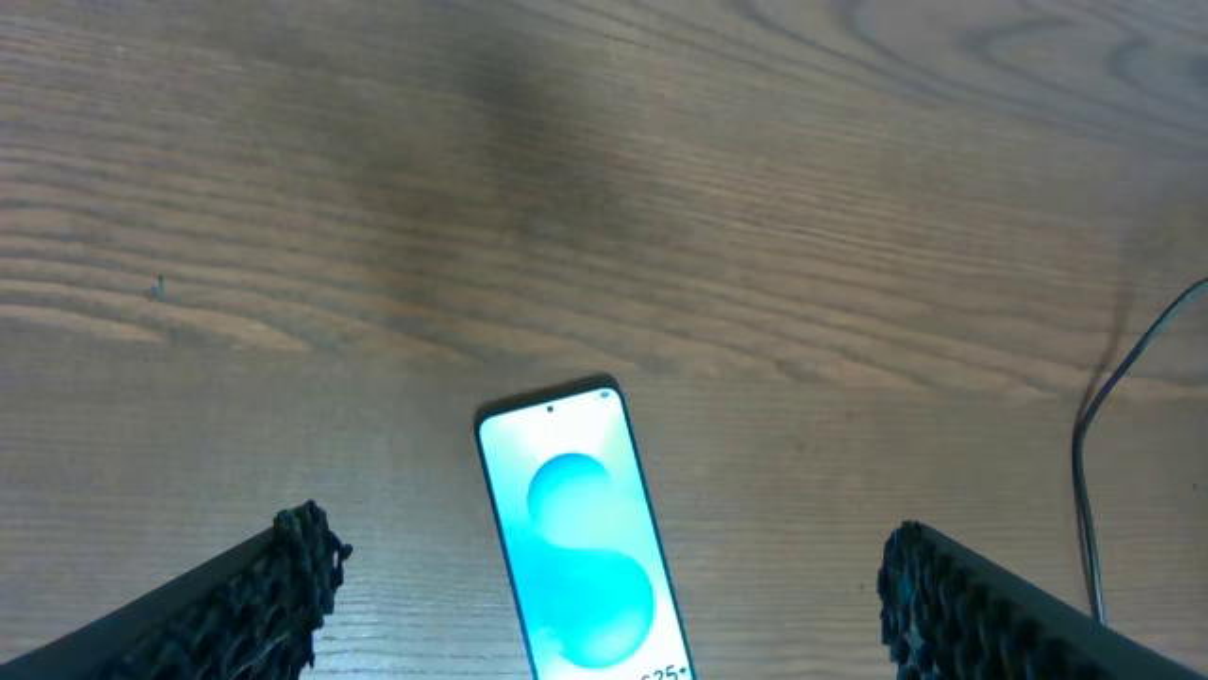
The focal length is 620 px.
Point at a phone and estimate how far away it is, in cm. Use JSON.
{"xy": [601, 626], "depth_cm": 29.0}
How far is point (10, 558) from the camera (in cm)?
24.3
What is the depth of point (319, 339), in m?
0.29
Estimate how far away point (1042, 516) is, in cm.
37.9
